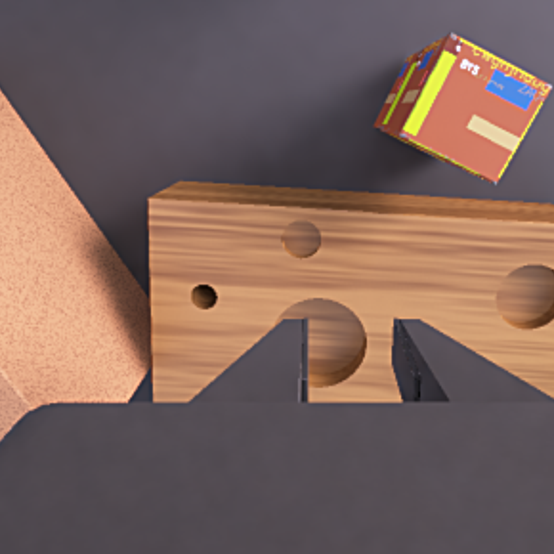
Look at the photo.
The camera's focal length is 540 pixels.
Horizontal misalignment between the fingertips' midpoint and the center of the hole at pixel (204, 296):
6.8 cm
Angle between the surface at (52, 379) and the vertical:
0°
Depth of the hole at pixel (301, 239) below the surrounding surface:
0.5 cm
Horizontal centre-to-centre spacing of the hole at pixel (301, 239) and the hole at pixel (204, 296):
5.4 cm
